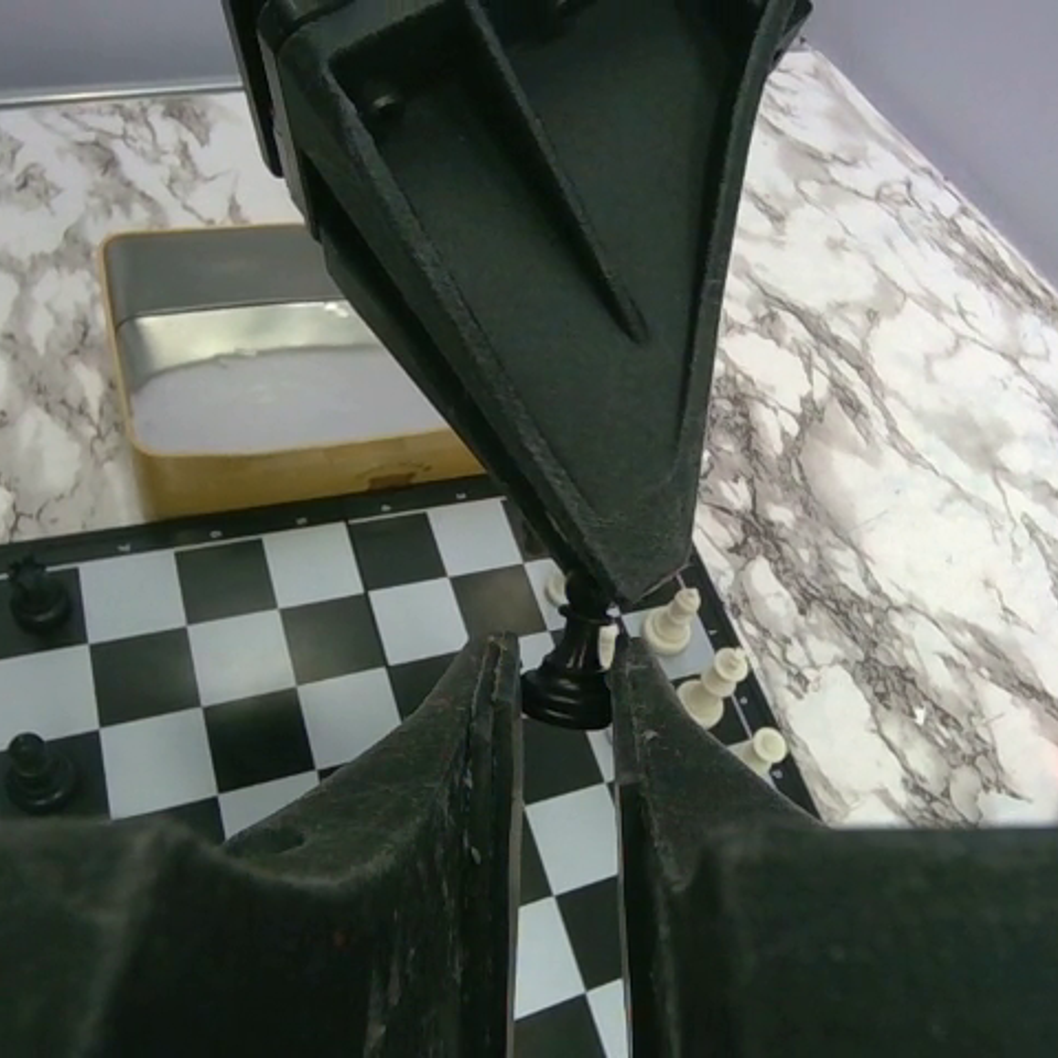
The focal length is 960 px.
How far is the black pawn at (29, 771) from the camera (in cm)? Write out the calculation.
Physical size: about 2.3 cm
Edges: (6, 755), (69, 800)
Size in pixels = sqrt((69 - 6)^2 + (800 - 755)^2) = 77 px
Depth = focal length * physical size / size in pixels = 960 * 2.3 / 77 = 28.7 cm
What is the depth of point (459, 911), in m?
0.076
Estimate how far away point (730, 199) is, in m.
0.134
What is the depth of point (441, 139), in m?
0.125
